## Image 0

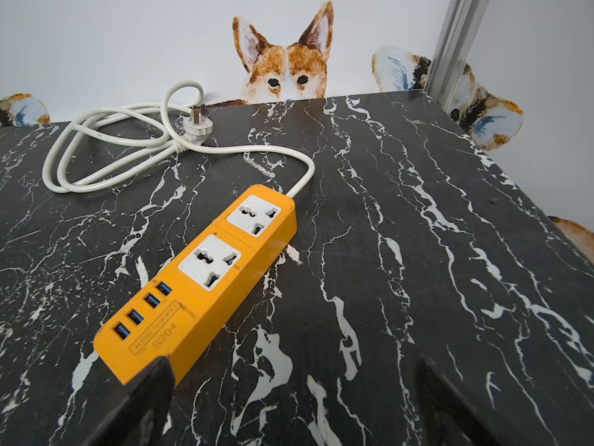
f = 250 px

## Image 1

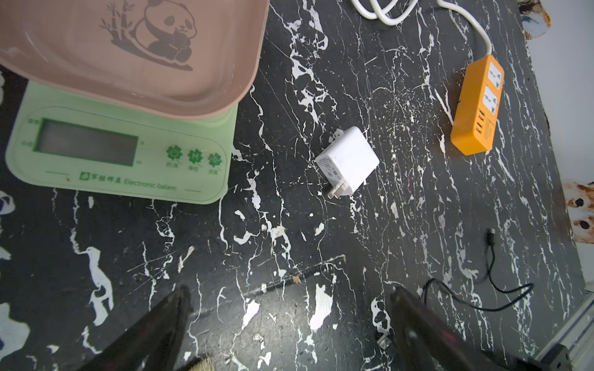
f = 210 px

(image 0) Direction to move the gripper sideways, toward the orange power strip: left.
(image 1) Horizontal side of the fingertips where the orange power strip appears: right
